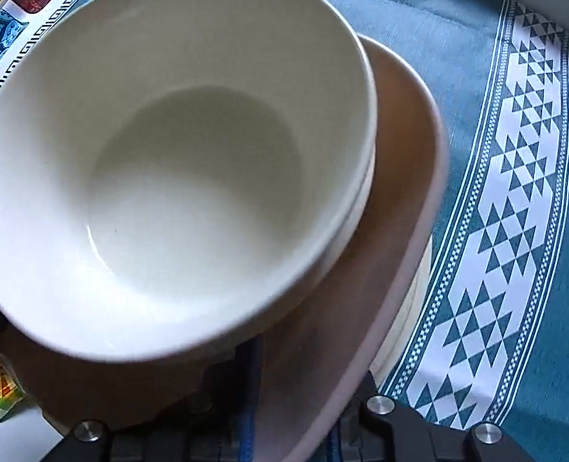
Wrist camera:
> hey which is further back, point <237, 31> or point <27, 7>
Point <27, 7>.
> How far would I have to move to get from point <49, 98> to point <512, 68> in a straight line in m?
0.265 m.
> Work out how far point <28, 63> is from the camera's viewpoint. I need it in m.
0.089 m.
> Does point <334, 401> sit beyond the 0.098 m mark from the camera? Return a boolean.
False
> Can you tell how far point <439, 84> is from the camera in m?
0.195 m.
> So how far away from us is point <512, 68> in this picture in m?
0.194 m.
